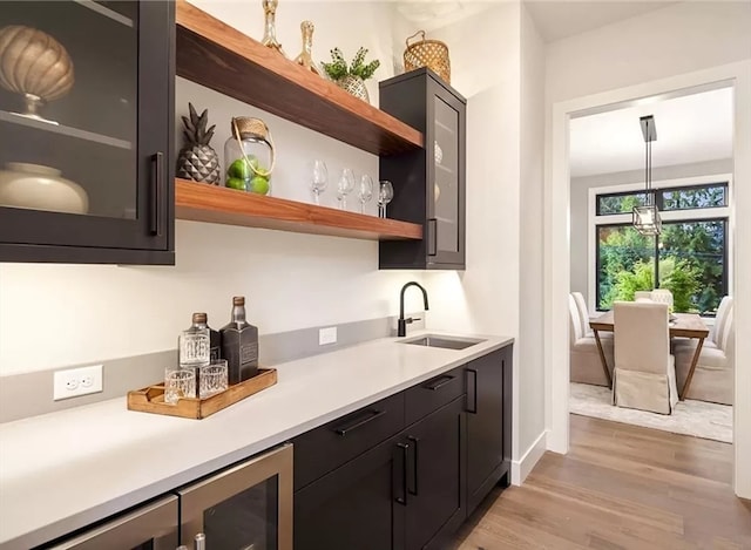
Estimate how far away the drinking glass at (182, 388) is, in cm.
118.1
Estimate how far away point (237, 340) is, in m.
1.382
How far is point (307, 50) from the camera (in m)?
1.810
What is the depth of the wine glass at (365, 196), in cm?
212.7
